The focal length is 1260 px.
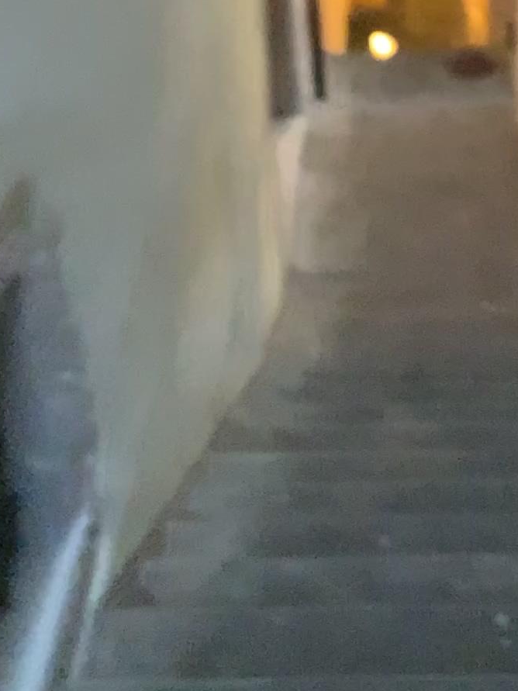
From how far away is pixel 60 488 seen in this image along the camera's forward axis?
113 inches

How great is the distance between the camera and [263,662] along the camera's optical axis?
111 inches

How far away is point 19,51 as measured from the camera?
2402 mm

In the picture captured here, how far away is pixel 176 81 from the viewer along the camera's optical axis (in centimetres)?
384

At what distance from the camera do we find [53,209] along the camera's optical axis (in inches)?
106

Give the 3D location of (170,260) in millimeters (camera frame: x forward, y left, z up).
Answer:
(3820, 267, 255)

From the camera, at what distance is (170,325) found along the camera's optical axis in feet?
12.7

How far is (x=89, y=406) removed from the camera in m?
2.93

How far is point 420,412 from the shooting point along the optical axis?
501 centimetres

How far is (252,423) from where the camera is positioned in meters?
5.06

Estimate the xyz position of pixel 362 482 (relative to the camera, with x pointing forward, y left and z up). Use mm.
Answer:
(4154, -338, -440)

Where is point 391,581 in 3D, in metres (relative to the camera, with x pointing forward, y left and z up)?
(3.23, -0.33, -0.59)
